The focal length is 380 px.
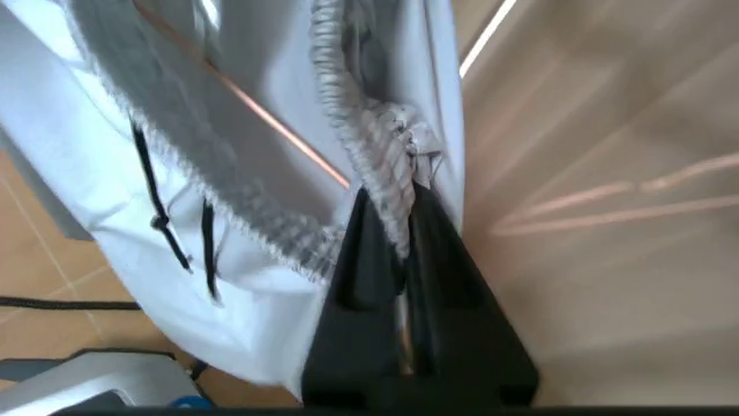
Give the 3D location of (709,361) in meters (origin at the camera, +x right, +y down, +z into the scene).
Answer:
(0.664, 0.294, 0.709)

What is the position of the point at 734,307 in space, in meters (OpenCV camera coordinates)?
(0.605, 0.162, 0.601)

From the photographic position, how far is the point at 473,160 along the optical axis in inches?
30.04

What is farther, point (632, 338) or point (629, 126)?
point (632, 338)

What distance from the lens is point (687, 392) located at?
0.793 m

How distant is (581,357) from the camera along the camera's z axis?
0.923 m

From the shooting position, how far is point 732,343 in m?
0.651

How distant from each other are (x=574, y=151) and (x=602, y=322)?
0.433 m

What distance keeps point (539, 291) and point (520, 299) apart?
7.4 centimetres

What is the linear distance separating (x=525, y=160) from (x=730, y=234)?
30.9 cm

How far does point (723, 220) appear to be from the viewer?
1.743ft

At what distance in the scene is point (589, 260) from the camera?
729mm

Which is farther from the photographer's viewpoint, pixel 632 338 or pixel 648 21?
pixel 632 338

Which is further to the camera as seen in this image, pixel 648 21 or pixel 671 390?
pixel 671 390

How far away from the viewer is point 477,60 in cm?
62.4

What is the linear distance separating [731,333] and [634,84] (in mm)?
493

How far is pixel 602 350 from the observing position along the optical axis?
2.843 feet

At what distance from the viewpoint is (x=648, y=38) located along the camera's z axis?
0.458 metres

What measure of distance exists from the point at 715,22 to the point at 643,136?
16.0cm

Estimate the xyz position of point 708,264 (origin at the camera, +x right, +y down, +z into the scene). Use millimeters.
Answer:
(545, 87, 583)

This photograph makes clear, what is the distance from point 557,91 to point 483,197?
28.7cm
